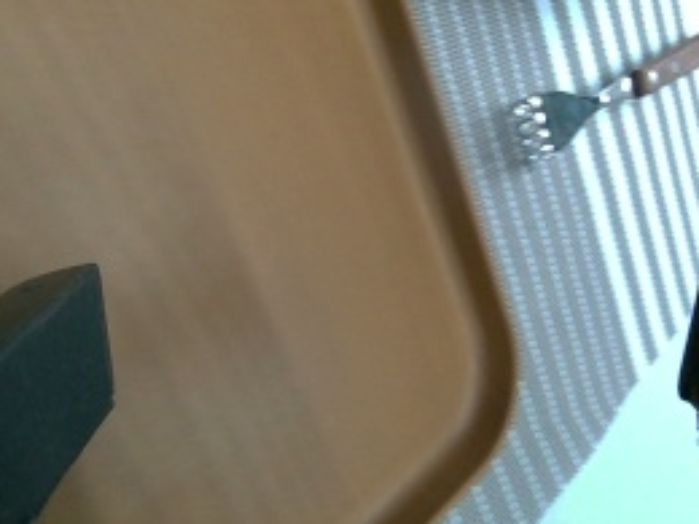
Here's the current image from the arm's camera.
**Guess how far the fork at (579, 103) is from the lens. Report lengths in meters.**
0.239 meters

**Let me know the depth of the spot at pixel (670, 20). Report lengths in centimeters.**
30.1 centimeters

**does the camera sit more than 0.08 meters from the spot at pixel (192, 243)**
Yes

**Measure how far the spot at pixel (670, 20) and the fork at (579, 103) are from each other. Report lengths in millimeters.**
112 millimeters

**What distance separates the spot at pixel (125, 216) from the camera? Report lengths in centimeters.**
12.2 centimeters

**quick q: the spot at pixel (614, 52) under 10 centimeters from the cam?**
No

